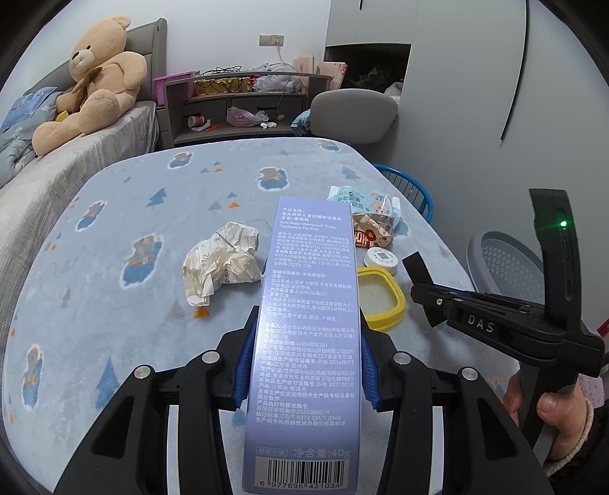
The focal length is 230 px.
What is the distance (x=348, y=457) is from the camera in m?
0.061

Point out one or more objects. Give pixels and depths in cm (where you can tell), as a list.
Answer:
- tall lilac toothpaste box (310, 343): 8.8 cm
- teddy bear (95, 80)
- bed (57, 183)

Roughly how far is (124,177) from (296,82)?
4.119ft

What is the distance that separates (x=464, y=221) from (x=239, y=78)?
1491 millimetres

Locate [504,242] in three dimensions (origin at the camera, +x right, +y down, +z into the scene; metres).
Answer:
(0.381, -0.034, 0.330)

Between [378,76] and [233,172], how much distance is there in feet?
4.313

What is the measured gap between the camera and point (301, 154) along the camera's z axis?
1.524 feet

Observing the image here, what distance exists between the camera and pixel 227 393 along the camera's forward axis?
6.4 cm

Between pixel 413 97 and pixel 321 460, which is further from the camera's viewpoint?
pixel 413 97

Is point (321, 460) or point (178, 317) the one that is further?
point (178, 317)

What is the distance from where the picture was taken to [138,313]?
18.4 centimetres

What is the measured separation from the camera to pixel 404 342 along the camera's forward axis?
0.644 ft

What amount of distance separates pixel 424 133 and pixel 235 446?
3.081 ft

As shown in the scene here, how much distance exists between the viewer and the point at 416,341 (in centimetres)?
19.8

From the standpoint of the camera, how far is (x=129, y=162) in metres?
0.417

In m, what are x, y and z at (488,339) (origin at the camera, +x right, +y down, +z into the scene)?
(0.101, 0.044, 0.095)

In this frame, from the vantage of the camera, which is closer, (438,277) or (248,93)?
(438,277)

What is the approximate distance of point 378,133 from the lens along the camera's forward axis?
32.04 inches
